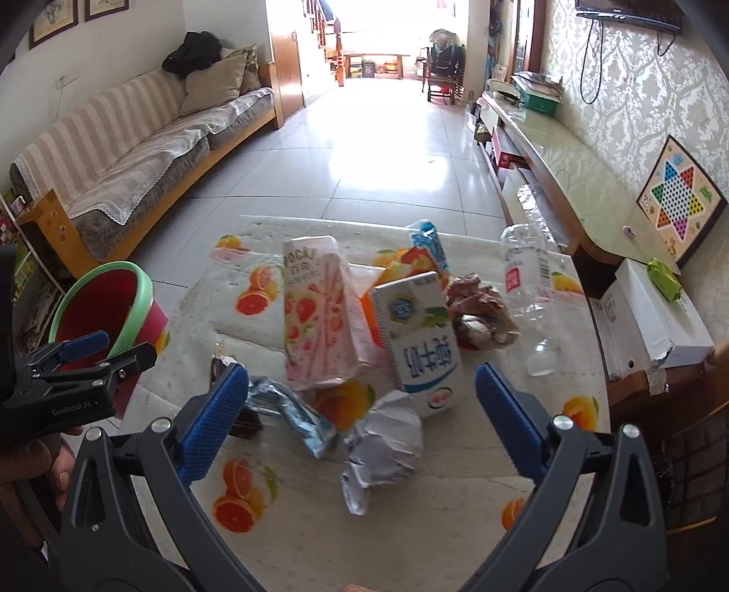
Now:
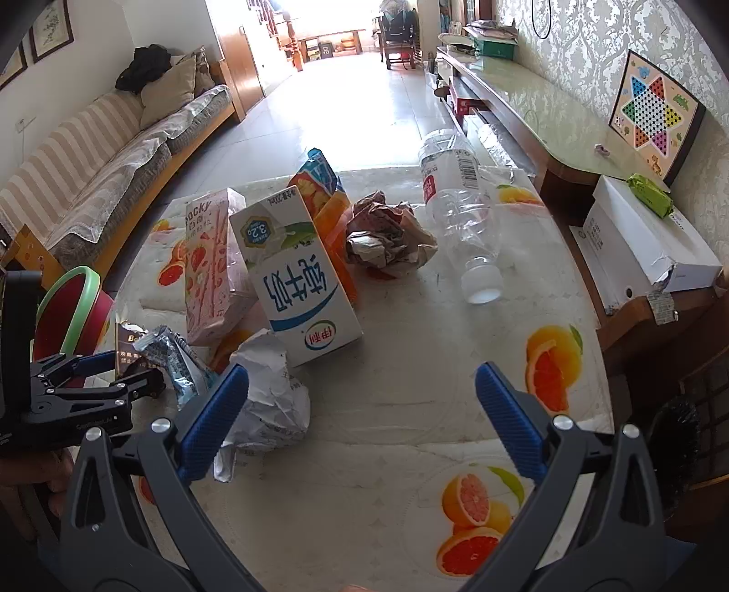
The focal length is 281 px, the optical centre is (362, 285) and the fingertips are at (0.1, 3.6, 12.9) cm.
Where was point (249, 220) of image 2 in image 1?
[395, 296]
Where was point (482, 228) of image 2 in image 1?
[542, 314]
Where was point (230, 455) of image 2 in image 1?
[365, 492]
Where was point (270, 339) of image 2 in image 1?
[407, 400]
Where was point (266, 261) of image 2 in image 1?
[408, 335]
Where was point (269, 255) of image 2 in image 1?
[410, 330]
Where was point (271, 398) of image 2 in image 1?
[410, 448]
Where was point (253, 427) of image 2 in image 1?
[388, 469]
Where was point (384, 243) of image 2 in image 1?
[487, 327]
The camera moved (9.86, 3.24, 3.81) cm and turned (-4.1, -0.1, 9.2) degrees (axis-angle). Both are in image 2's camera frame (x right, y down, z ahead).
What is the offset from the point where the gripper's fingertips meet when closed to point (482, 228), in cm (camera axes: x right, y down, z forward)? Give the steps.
In image 1: (542, 314)
Lens distortion: too large to triangulate
Depth by eye: about 21.0 cm
Right of the camera: about 9.7 cm
Down from the camera: about -4.6 cm
From the fingertips = (right, down, depth) - fingertips = (9.7, -4.6, 21.0) - (0.1, 3.6, 12.9) = (9.6, -8.2, 8.1) cm
Would the fingertips close on that exact spot? no
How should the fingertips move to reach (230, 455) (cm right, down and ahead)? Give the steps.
In image 1: (365, 492)
Lens distortion: too large to triangulate
Depth by eye: about 13.7 cm
Right of the camera: about -8.2 cm
Down from the camera: about 10.6 cm
From the fingertips = (right, down, depth) - fingertips = (-8.2, 10.6, 13.7) - (0.1, 3.6, 12.9) = (-8.3, 7.0, 0.8) cm
Would the fingertips close on that exact spot? no
